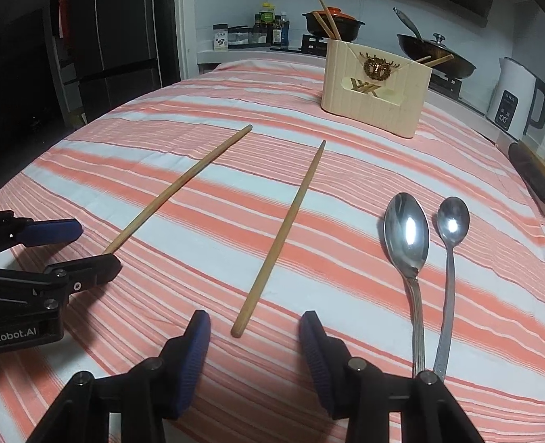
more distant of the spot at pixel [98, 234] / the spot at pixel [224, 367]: the spot at pixel [98, 234]
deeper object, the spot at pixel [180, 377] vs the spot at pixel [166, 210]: the spot at pixel [166, 210]
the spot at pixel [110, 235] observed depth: 0.16 m
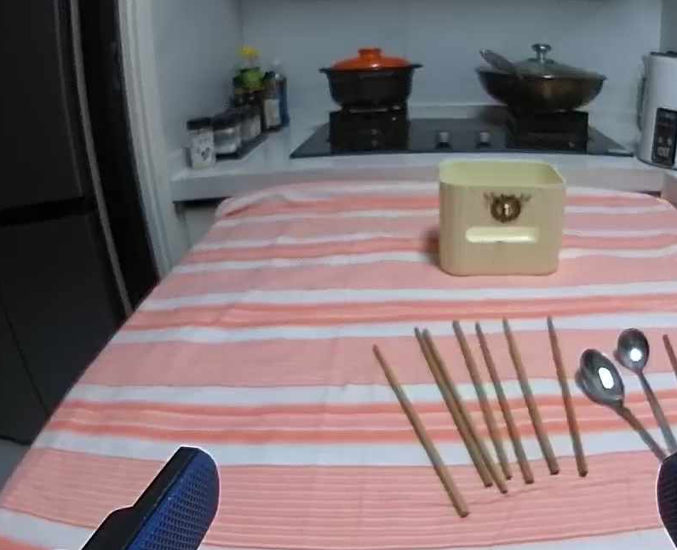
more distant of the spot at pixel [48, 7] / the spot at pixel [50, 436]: the spot at pixel [48, 7]
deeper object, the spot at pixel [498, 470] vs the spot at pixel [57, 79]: the spot at pixel [57, 79]
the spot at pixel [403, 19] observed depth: 1.39 m
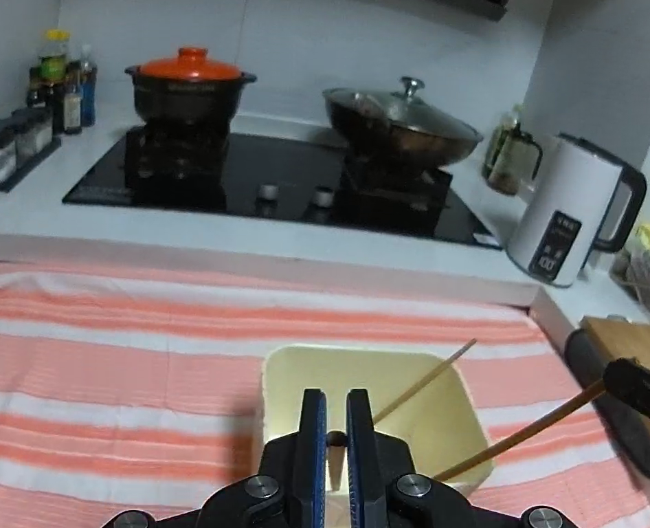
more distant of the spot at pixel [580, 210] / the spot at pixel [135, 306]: the spot at pixel [580, 210]
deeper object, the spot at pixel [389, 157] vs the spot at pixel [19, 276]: the spot at pixel [389, 157]
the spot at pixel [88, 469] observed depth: 0.30 m
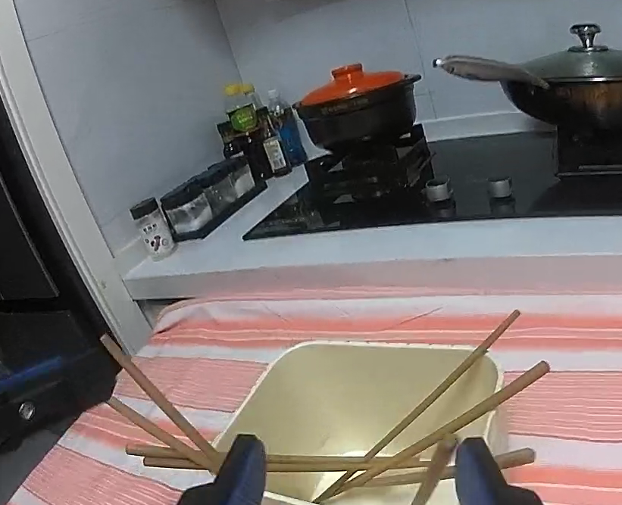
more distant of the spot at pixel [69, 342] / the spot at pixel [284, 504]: the spot at pixel [69, 342]
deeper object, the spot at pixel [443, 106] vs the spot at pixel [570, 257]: the spot at pixel [443, 106]
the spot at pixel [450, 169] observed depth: 0.78 m
